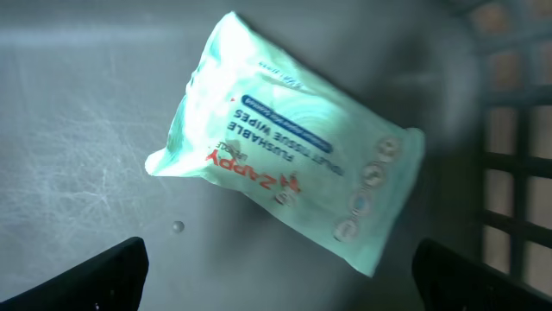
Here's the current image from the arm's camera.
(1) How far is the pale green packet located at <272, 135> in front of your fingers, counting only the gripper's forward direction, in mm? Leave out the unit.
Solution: 45
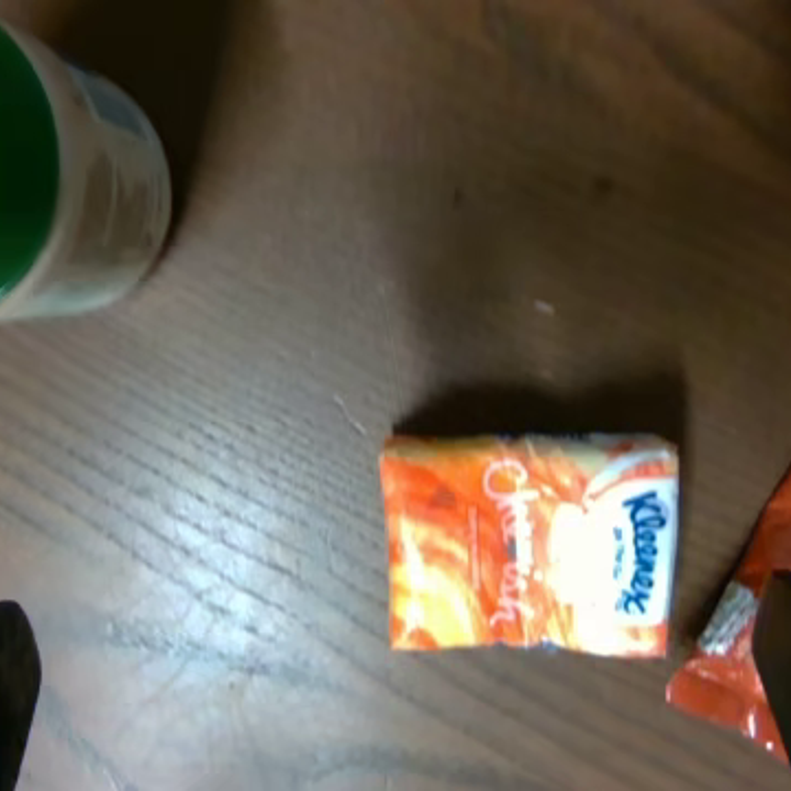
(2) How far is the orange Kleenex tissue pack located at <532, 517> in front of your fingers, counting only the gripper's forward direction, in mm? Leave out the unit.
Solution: 72
